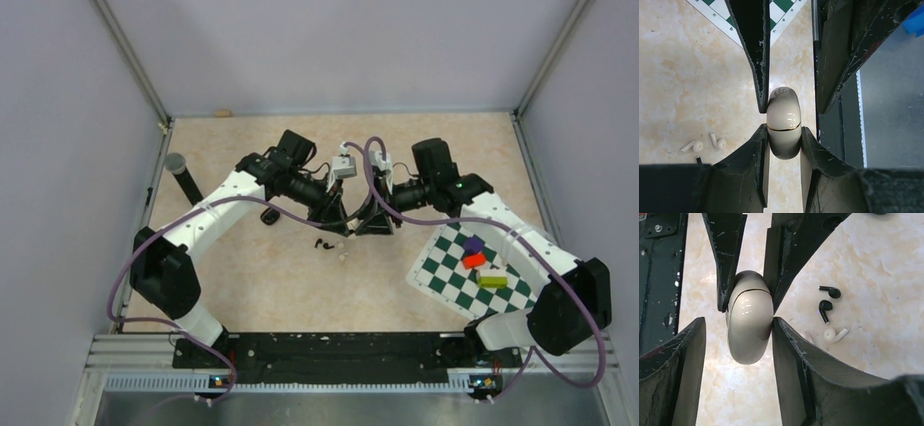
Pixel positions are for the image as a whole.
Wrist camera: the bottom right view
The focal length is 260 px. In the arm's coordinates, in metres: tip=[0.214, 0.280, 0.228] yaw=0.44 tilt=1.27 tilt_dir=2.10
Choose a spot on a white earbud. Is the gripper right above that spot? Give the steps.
White earbud: pixel (833, 335)
Where the gripper would land: (738, 323)
Offset right in the picture: about 0.067 m
Offset up in the picture: about 0.030 m, ignoring height (the point only appears below the landing spot because of the viewpoint)
Picture right, in the arm's axes = (cos(yaw), sin(yaw)) = (cos(0.44), sin(0.44)) = (0.905, 0.426)
Picture up, in the arm's axes = (-sin(yaw), cos(yaw)) = (-0.426, 0.905)
Move = offset right * picture right + offset up * picture up = 0.067 * (0.905, 0.426) + 0.030 * (-0.426, 0.905) = (0.048, 0.056) m
Goal = tip + move = (0.214, 0.280) + (0.048, 0.056) = (0.262, 0.336) m
Length of the move = sqrt(0.048^2 + 0.056^2) = 0.074 m
Lined up (within 0.02 m)? 0.074 >= 0.02, so no
